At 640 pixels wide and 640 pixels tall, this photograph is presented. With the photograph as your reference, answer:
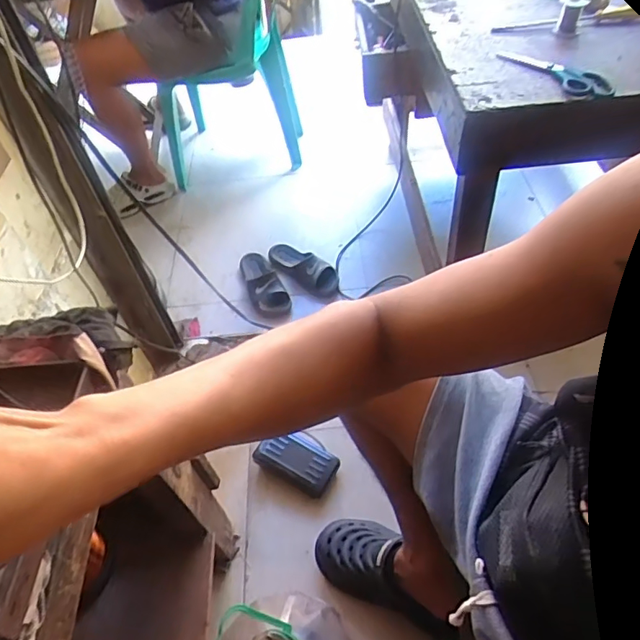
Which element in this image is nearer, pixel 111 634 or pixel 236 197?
pixel 111 634

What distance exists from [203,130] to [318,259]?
1050mm

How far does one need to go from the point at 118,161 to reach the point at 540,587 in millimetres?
1939

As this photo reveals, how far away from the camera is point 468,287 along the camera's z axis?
345mm

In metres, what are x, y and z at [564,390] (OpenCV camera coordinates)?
(0.250, 0.073, 0.512)

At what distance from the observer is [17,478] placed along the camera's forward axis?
0.681ft

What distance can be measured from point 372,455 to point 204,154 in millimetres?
1840

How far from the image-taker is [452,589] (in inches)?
27.12

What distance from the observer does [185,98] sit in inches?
80.23

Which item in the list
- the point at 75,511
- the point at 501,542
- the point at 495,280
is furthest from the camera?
the point at 501,542

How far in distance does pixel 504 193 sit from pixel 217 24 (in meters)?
1.025

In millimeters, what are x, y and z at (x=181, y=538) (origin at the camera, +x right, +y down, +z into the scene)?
(-205, 325, 744)

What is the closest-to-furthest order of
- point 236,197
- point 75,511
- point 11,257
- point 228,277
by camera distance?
1. point 75,511
2. point 11,257
3. point 228,277
4. point 236,197

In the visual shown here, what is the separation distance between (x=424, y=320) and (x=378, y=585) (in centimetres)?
56.7

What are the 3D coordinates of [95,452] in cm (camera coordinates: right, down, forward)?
(-10.8, 6.4, 24.1)

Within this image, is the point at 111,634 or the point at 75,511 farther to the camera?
the point at 111,634

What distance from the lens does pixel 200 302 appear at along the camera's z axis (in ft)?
4.974

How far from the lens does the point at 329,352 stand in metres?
0.345

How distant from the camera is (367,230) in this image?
1.652 m

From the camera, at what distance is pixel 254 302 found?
148.6 centimetres

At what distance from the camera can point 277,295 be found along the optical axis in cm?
141.5

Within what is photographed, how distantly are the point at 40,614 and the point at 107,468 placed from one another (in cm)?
16.6

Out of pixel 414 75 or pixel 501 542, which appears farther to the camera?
pixel 414 75
